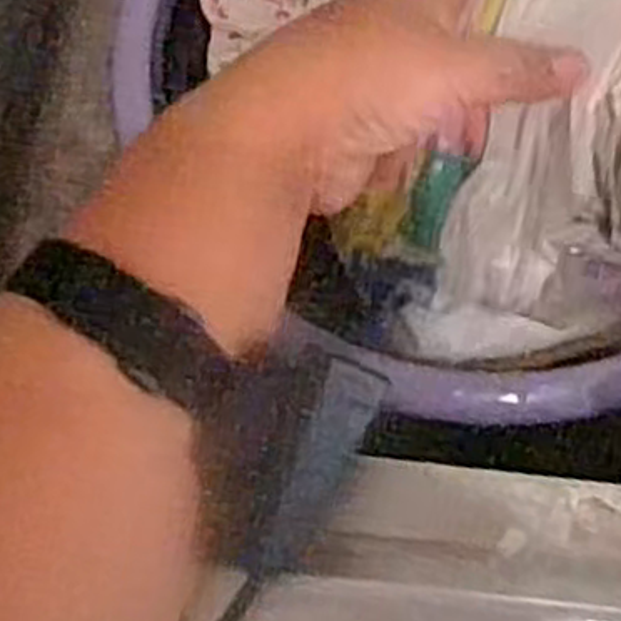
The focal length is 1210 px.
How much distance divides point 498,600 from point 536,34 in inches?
7.54

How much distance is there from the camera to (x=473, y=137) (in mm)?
439

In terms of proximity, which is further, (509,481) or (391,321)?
(391,321)

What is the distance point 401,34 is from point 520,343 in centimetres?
18.4

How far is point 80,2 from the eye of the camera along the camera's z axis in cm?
70.0

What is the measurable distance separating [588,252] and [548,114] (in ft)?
0.36

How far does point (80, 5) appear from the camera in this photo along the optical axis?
702 mm

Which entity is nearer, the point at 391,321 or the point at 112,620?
the point at 112,620

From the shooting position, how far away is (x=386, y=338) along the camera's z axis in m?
0.53

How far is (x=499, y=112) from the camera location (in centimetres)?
43.6

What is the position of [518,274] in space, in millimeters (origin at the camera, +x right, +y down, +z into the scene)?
(88, -15, 510)

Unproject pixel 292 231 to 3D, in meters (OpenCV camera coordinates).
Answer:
(-0.006, -0.027, 0.408)

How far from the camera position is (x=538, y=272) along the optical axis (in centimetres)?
51.2

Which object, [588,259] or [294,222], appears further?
[588,259]

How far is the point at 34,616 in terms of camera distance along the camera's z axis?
37.9 cm

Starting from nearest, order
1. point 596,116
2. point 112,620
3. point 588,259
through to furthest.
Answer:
1. point 112,620
2. point 596,116
3. point 588,259

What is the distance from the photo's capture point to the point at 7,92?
627 mm

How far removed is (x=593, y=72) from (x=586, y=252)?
134 mm

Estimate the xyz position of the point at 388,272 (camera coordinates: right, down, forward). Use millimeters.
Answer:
(33, -16, 506)

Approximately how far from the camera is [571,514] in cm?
41.5

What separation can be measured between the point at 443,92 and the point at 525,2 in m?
0.05

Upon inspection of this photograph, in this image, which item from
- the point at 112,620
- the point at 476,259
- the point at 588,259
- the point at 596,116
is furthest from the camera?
the point at 588,259

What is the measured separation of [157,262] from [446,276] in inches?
6.36
